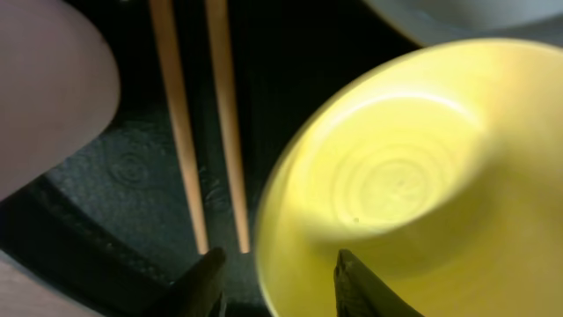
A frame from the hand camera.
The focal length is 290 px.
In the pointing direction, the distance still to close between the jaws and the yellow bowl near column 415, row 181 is 4.3 cm.
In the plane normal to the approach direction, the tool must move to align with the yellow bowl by 6.3 cm right and 0.7 cm up.
